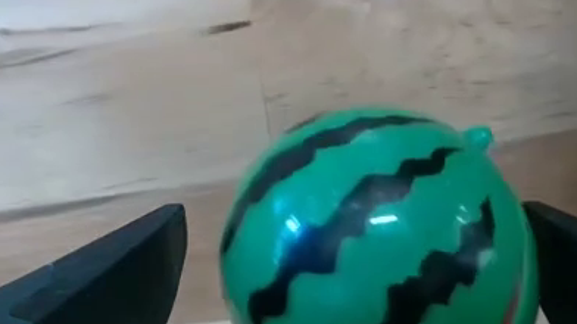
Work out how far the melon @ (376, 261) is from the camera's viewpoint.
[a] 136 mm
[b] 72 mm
[b] 72 mm
